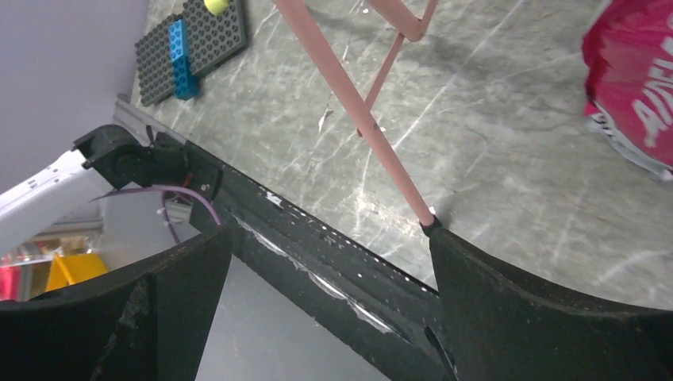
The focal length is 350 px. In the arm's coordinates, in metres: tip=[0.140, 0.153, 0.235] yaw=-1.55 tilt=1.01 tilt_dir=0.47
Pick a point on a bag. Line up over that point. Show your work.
Bag: pixel (627, 45)
Where the gripper would land: (472, 207)
Gap right in the picture ~ 0.107 m
Gap up in the picture ~ 0.080 m
Picture right, in the arm's axes = (cos(yaw), sin(yaw)) = (cos(-1.55), sin(-1.55)) = (0.021, -1.000)
Picture up, in the arm's axes = (-sin(yaw), cos(yaw)) = (1.000, 0.021)
Move = gap right * picture right + gap up * picture up = 0.107 * (0.021, -1.000) + 0.080 * (1.000, 0.021) = (0.082, -0.105) m
Target = tip + move = (0.140, 0.153) + (0.082, -0.105) = (0.222, 0.048) m
Distance to move = sqrt(0.082**2 + (-0.105)**2) = 0.133 m
Lined up to begin with (within 0.02 m)? 0.133 >= 0.02, so no
